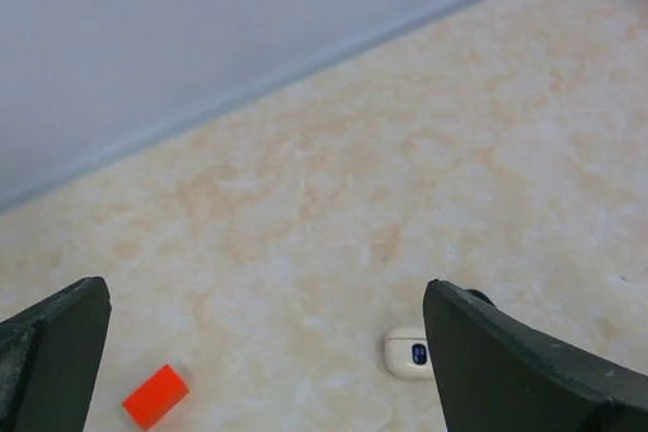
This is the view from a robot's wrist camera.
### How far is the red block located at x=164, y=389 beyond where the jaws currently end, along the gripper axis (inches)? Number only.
4.3

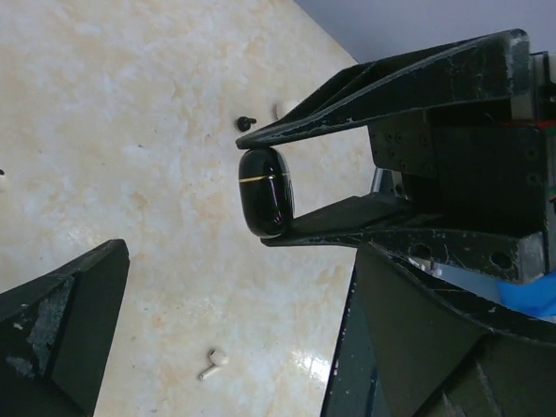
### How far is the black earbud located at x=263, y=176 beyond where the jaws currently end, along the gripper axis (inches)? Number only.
1.8

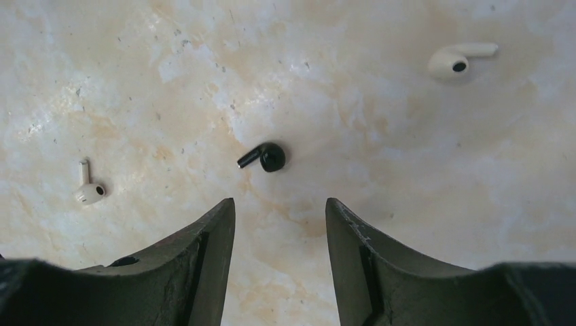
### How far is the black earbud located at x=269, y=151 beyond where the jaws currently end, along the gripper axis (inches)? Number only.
1.4

